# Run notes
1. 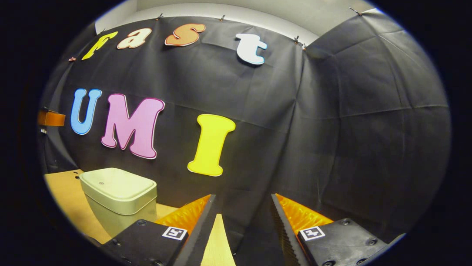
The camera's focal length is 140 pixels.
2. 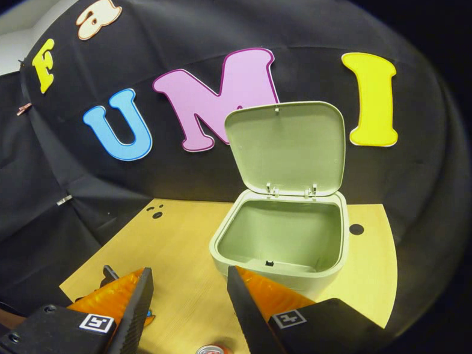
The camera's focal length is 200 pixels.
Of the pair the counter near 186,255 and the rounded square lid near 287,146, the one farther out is the counter.
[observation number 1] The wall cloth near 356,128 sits 13 inches from the camera.
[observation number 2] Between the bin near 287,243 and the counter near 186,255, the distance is 13 inches.
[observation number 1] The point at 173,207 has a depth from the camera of 24 inches.
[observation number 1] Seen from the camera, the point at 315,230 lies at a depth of 2 inches.
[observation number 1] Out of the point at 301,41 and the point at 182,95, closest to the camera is the point at 182,95.
